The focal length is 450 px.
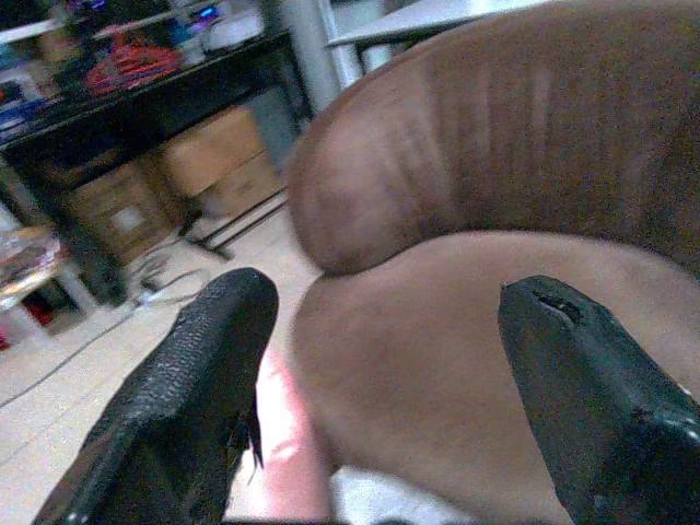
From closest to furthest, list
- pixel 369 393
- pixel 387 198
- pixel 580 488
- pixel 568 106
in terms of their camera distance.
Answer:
pixel 580 488, pixel 369 393, pixel 568 106, pixel 387 198

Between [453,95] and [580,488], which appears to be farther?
[453,95]

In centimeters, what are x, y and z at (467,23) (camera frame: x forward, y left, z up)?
(91.5, -23.6, 49.3)

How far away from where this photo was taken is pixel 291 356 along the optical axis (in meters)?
0.739

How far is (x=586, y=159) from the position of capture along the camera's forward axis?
70.1cm

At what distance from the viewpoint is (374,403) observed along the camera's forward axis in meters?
0.578

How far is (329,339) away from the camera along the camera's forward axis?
70.4cm

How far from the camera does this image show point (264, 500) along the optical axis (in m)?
0.627

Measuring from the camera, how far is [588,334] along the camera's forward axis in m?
0.072

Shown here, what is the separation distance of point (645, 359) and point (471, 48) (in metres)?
0.834

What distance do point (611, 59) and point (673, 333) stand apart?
40.3cm

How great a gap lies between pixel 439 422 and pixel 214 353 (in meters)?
0.500

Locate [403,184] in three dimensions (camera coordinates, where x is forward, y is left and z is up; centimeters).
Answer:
(83.1, -9.2, 14.5)

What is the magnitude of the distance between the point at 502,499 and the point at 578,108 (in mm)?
573

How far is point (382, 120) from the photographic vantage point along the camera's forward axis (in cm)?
81.2

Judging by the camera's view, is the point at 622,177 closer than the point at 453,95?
Yes

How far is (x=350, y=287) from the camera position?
809 millimetres

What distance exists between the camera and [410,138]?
0.816 m

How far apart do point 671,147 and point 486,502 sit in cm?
52.8

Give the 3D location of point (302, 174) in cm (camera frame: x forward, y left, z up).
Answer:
(80.2, 9.1, 15.8)

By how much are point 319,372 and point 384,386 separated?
12.2 cm

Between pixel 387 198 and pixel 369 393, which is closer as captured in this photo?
pixel 369 393

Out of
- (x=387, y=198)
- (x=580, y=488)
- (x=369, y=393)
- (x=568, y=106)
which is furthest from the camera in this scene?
(x=387, y=198)
